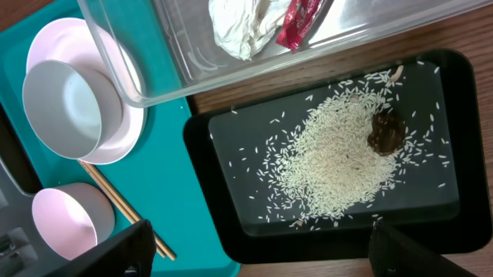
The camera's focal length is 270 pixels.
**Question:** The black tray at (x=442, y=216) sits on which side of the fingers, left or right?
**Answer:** right

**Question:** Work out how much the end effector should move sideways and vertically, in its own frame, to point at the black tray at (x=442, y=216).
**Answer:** 7.5 inches to the right and 4.8 inches down

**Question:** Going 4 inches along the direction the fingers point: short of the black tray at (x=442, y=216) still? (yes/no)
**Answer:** yes

